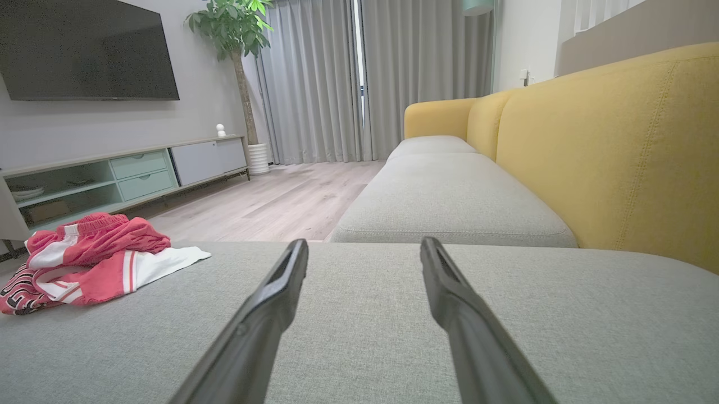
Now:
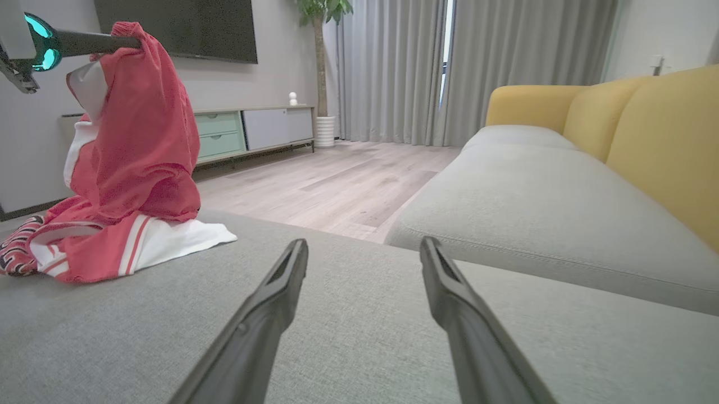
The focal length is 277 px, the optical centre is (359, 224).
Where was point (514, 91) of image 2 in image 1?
[422, 107]
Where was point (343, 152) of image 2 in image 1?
[280, 177]
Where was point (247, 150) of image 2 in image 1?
[179, 186]
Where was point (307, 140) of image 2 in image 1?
[241, 169]
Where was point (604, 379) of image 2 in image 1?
hidden
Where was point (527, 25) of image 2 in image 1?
[425, 50]
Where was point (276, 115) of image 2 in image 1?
[205, 149]
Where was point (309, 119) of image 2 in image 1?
[241, 148]
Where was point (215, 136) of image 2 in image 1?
[144, 176]
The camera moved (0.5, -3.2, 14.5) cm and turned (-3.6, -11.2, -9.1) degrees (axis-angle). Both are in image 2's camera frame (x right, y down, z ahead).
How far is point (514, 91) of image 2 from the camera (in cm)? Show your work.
In image 1: (422, 107)
Lens distortion: small
Without the rotation = (422, 107) rotated by (3.6, 11.2, 9.1) degrees = (507, 93)
Parallax in x = 507 − 514 = -7 px, too small to triangulate
Depth by eye ≈ 227.7 cm
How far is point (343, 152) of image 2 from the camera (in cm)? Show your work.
In image 1: (280, 177)
Lens distortion: small
Without the rotation = (280, 177) rotated by (3.6, 11.2, 9.1) degrees = (345, 153)
Parallax in x = 345 − 343 = 2 px, too small to triangulate
Depth by eye ≈ 307.4 cm
